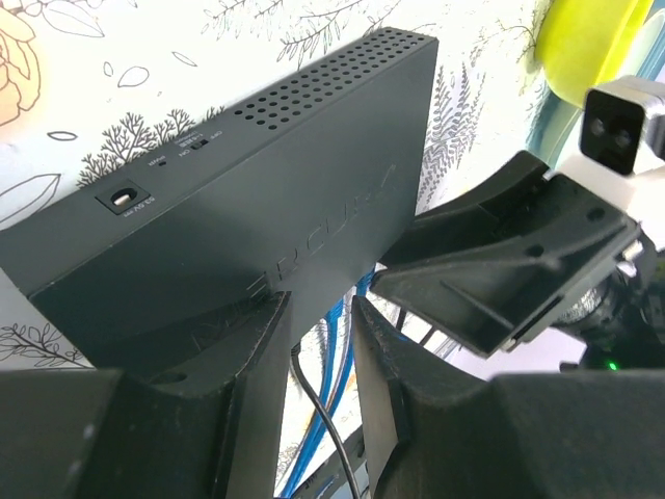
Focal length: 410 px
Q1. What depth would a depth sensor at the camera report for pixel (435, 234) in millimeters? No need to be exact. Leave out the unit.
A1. 238

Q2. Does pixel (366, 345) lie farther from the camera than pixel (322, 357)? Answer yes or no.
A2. no

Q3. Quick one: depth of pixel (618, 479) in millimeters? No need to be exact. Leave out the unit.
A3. 29

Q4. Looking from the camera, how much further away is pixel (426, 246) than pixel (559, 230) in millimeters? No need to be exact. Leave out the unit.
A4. 42

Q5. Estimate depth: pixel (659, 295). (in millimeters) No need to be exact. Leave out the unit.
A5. 237

